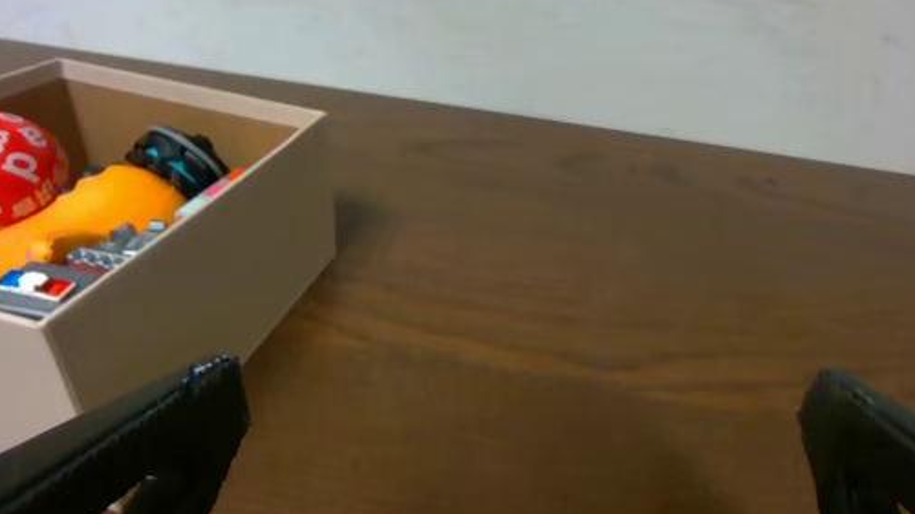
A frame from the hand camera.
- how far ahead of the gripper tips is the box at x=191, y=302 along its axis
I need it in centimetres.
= 14
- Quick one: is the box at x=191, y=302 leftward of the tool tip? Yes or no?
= Yes.
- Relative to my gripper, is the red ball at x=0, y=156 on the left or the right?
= left
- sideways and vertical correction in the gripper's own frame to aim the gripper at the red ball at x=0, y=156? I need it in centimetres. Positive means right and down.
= [-25, 3]
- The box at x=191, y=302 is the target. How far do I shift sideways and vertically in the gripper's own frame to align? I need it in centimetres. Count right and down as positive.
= [-14, 8]
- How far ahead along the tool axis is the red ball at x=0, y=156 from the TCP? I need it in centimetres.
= 19
